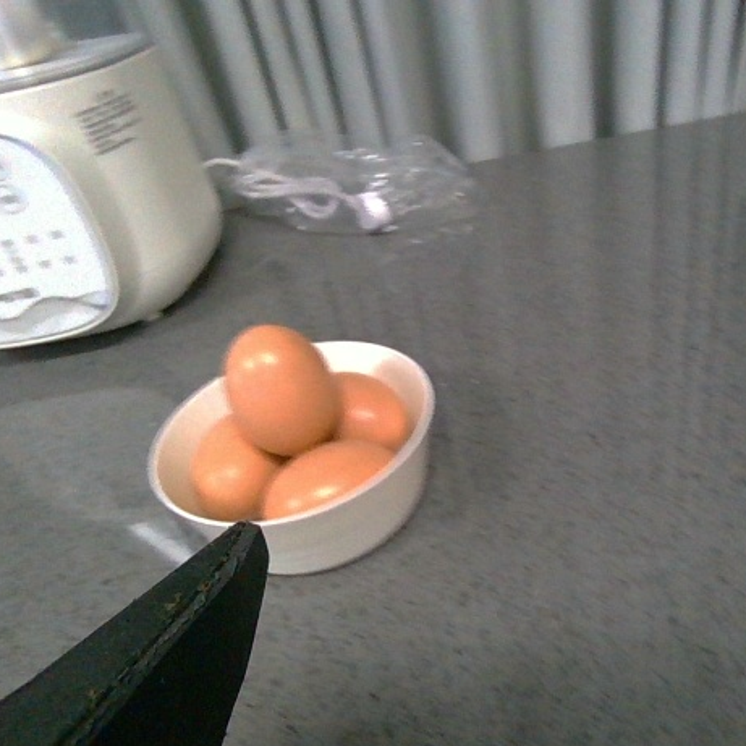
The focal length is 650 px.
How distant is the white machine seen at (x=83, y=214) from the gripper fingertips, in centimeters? Approx. 38.0cm.
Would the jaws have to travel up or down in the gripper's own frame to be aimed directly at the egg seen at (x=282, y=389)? Down.
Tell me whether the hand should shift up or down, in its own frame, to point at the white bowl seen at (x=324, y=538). Down.
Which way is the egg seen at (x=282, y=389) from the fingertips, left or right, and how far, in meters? Left 0.075m.
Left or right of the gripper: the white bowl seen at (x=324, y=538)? Left.
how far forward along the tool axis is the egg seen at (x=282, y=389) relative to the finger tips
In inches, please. Approx. 5.3in.
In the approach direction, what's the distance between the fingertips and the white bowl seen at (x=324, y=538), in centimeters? Approx. 9.9cm.
